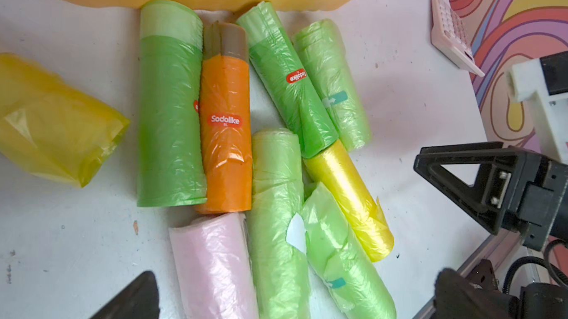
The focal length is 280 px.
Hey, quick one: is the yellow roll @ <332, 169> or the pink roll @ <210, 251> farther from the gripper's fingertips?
The yellow roll
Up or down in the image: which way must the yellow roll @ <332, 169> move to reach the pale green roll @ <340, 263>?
Down
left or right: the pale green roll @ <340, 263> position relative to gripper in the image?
Right
